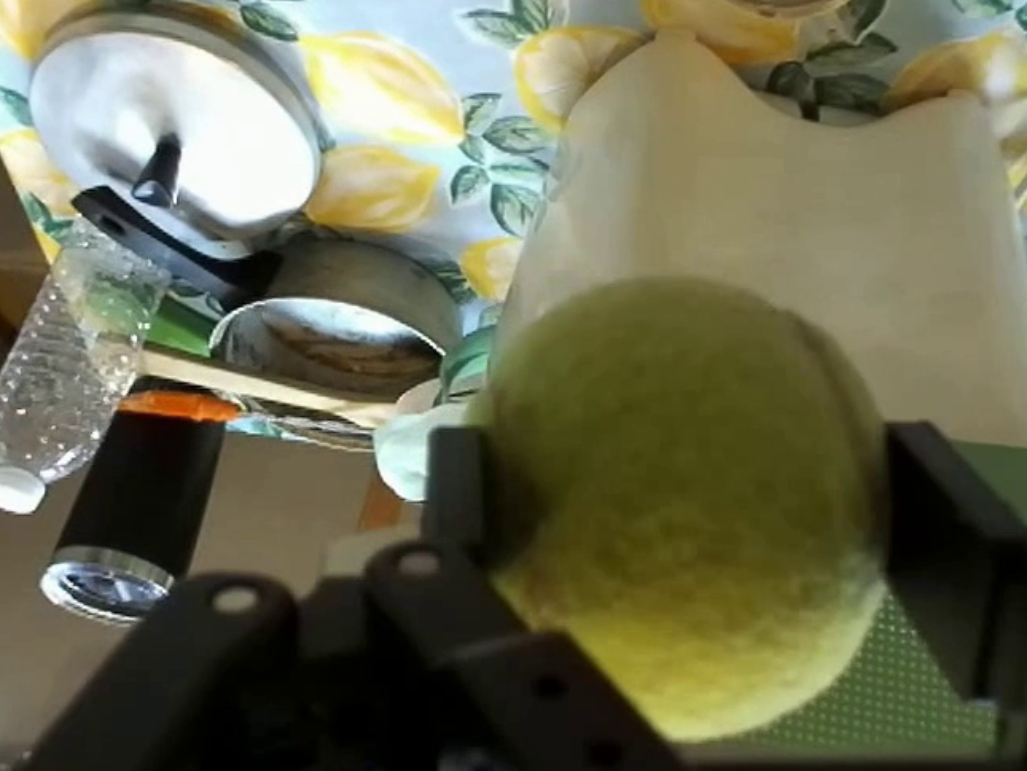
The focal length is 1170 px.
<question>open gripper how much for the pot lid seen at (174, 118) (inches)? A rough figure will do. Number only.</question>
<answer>4</answer>
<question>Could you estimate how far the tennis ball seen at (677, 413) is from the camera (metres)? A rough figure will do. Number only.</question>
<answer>0.14</answer>
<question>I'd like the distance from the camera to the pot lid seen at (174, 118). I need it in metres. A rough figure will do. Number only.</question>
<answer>0.62</answer>
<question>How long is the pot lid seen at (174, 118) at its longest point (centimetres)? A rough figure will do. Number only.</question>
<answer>15</answer>
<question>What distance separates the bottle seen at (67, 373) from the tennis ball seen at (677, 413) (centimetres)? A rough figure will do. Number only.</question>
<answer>58</answer>
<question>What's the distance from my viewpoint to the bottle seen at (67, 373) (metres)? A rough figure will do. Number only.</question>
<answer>0.66</answer>
